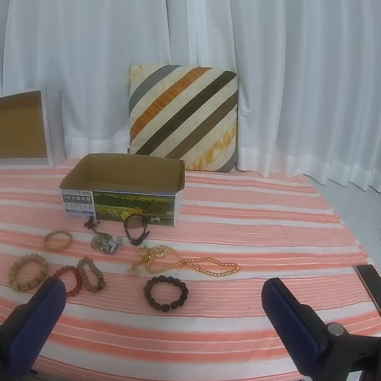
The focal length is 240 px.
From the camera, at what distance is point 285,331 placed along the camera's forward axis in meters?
0.079

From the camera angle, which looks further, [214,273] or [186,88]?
[186,88]

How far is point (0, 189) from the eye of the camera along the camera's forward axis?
60.7 centimetres

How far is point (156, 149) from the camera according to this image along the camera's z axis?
32.04 inches

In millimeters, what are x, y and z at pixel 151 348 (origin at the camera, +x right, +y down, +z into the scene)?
(-49, 217, 271)

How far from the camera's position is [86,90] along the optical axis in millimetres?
759

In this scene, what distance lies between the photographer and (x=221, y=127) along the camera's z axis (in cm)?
81.5

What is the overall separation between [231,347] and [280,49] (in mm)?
852

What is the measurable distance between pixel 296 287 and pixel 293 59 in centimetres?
75.6

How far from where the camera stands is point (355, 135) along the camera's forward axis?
84.1cm

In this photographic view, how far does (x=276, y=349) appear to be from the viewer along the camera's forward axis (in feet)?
0.917

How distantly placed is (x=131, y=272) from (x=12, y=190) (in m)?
0.542

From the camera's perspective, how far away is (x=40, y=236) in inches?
17.70

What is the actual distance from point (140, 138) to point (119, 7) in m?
0.517

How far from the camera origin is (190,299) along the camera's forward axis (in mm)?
363

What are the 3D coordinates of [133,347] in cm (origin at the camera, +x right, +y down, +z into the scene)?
(-7.4, 21.7, 26.7)

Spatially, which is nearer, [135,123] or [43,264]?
[43,264]

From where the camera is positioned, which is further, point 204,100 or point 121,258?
point 204,100

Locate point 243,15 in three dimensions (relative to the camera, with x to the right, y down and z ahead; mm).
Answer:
(207, -620, 658)

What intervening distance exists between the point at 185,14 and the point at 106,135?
0.553 metres

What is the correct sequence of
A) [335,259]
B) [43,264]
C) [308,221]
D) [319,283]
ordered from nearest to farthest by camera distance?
[43,264] < [319,283] < [335,259] < [308,221]

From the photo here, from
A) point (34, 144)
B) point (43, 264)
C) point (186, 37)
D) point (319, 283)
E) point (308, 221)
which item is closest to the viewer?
point (43, 264)

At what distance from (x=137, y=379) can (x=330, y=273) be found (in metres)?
0.437
